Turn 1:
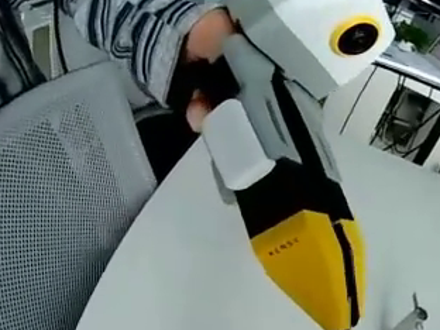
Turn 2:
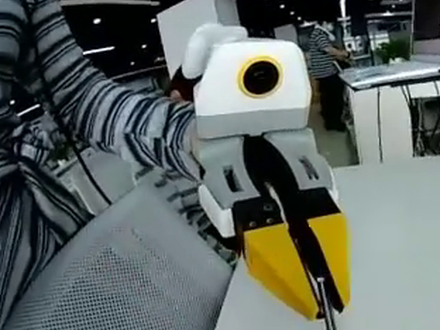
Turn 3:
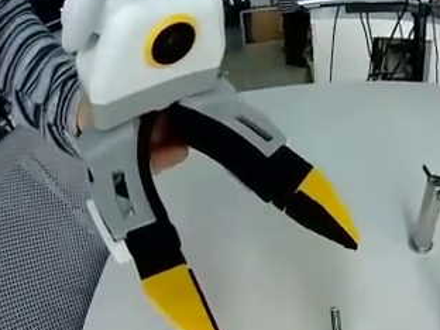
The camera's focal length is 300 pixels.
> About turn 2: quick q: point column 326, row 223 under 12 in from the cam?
Yes.
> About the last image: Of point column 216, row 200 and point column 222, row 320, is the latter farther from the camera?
No.
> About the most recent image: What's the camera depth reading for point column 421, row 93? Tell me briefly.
The range from the camera to point column 421, row 93 is 16.2 in.
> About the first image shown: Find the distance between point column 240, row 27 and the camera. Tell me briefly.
The depth of point column 240, row 27 is 5.2 in.
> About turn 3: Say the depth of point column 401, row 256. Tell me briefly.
The distance from the camera to point column 401, row 256 is 6.9 in.
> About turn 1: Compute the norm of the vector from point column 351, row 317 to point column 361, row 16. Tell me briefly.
Straight-line distance, point column 351, row 317 to point column 361, row 16: 5.4 in.
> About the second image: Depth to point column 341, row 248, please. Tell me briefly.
The range from the camera to point column 341, row 248 is 4.8 in.
